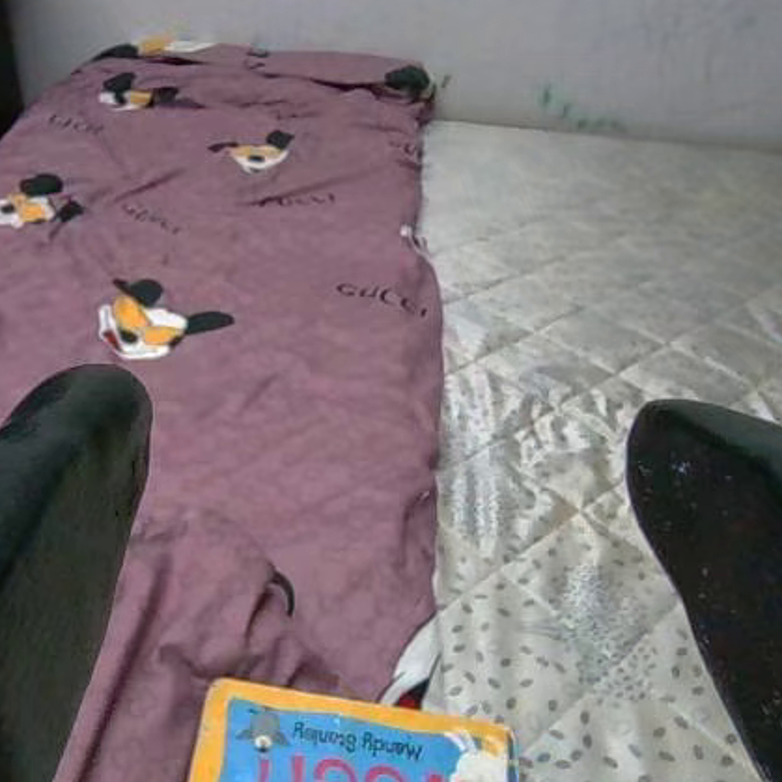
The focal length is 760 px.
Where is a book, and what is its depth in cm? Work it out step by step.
Location: (351, 775)
Edge pixels: (195, 749), (512, 749)
Apparent span = 512 − 195 = 317 px
Actual span ≈ 16.5 cm
Distance = focal length × actual span / apparent span = 760 × 16.5 / 317 = 39.6 cm
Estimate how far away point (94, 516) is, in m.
0.082
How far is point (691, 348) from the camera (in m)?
0.791
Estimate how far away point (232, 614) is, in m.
0.412
